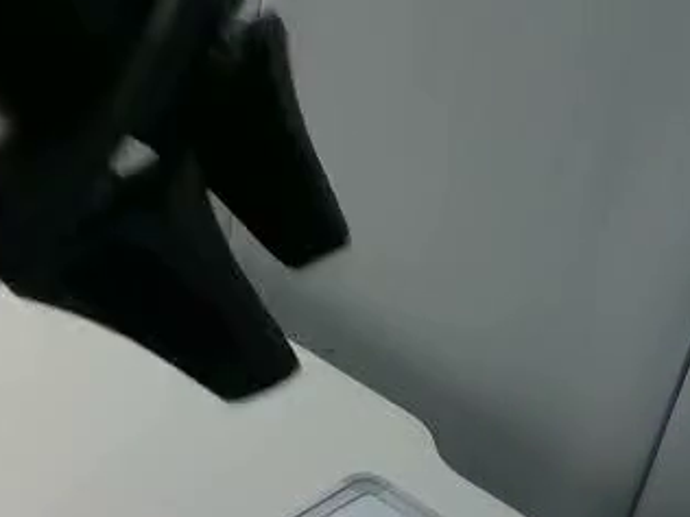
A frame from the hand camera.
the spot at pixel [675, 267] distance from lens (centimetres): 80.1
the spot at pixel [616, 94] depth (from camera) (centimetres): 79.9
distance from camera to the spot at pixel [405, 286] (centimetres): 95.5
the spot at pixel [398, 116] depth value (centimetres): 91.8
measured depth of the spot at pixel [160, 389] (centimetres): 90.1
